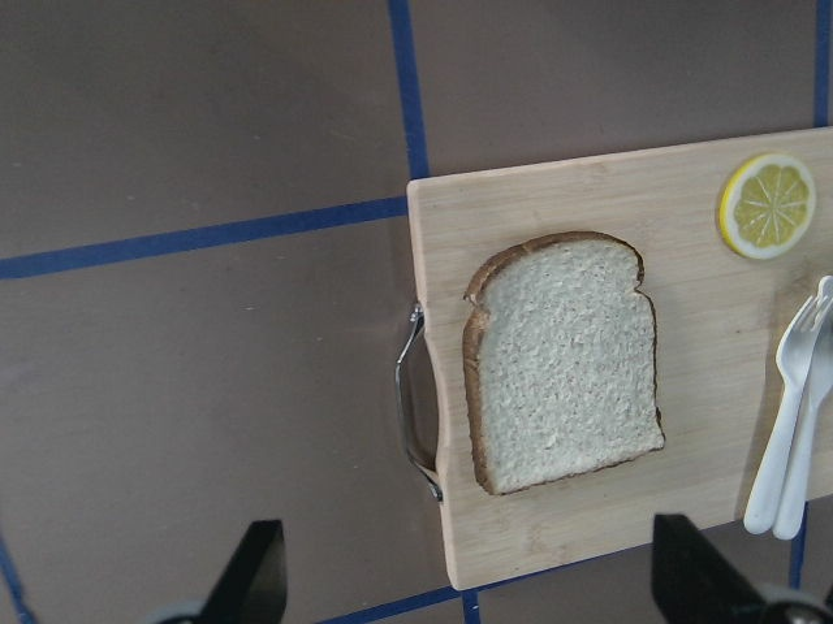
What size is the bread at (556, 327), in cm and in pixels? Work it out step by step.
True size ≈ 13.5 cm
Opposite edges: (547, 236), (573, 475)
Size in the image = sqrt((573 - 547)^2 + (475 - 236)^2) = 240 px
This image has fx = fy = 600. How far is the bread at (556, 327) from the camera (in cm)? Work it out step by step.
Distance = focal length * true size / size in the image = 600 * 13.5 / 240 = 33.8 cm
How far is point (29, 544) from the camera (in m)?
0.308
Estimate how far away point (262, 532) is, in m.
0.137
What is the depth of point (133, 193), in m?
0.278
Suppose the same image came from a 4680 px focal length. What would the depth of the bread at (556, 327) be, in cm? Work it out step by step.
Distance = focal length * true size / size in the image = 4680 * 13.5 / 240 = 263.2 cm
